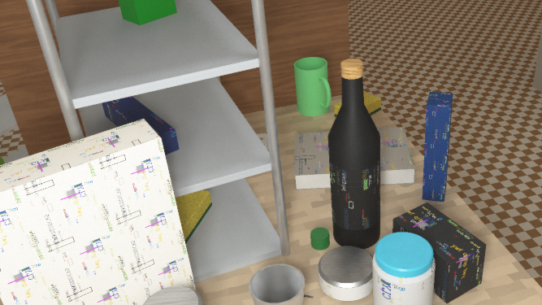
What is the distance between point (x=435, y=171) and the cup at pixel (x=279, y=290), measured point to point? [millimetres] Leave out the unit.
345
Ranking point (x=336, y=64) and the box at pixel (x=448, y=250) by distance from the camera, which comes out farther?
point (x=336, y=64)
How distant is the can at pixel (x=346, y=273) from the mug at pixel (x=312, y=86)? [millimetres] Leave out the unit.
532
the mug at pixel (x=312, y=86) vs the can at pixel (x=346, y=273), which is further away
mug
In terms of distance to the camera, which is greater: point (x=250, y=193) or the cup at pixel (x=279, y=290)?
point (x=250, y=193)
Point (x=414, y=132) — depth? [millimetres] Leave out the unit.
2355
